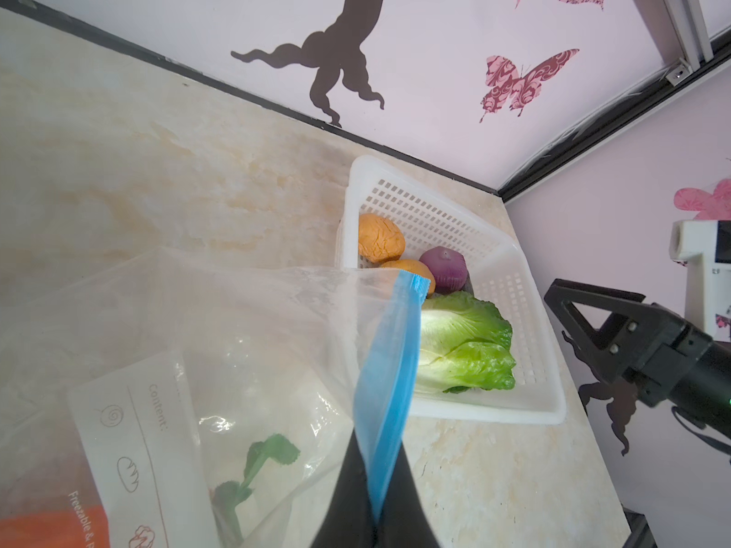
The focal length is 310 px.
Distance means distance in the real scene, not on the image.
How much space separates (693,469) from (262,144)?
3.007 ft

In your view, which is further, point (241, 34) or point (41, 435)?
point (241, 34)

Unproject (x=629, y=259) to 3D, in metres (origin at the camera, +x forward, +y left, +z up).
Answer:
(0.647, -0.571, 0.030)

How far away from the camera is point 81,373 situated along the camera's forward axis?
0.23m

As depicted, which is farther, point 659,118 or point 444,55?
point 659,118

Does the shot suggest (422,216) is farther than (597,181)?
No

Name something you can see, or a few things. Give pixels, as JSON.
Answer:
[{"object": "clear crinkly bag", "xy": [261, 332]}]

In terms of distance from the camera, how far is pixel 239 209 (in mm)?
357

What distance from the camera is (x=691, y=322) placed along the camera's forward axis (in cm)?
23.4

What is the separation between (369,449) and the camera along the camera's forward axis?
7.7 centimetres

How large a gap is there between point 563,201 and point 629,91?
0.24 metres

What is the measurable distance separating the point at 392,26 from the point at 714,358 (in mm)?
497

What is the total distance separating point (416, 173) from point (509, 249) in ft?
0.75

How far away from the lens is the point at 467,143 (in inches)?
26.66

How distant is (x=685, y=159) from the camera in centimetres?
58.0

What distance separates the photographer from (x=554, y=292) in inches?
10.76

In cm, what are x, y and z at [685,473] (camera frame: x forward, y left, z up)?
(57.5, -60.3, -35.1)

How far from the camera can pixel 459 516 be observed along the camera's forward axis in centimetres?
37.7
